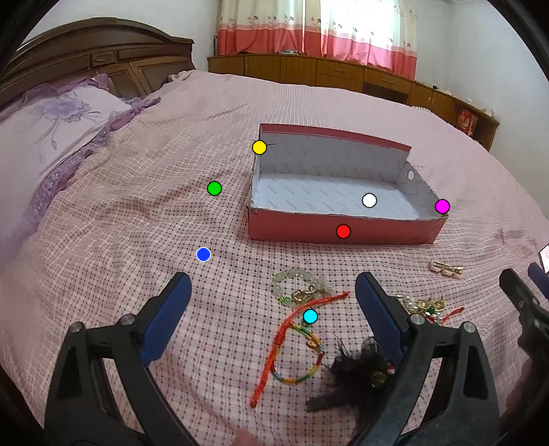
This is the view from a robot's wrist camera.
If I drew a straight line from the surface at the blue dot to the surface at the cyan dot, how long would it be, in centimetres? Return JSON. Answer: {"answer_cm": 12.4}
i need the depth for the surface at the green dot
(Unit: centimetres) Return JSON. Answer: {"answer_cm": 29.9}
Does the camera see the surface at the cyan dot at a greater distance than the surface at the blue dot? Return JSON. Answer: {"answer": false}
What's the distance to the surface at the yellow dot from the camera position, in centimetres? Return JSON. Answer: {"answer_cm": 32.5}
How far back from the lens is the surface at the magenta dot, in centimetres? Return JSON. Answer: {"answer_cm": 23.3}
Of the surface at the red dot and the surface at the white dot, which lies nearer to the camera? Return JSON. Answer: {"answer": "surface at the red dot"}
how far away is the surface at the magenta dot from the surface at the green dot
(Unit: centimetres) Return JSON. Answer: {"answer_cm": 34.1}
